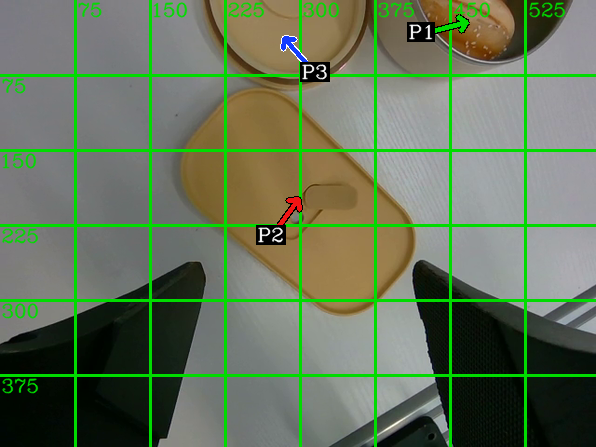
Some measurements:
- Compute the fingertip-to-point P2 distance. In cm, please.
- Roughly 12.8 centimetres
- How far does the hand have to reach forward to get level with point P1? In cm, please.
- Roughly 15.5 centimetres
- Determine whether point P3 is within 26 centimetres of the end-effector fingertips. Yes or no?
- Yes
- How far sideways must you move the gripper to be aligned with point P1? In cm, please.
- Right 9.7 centimetres
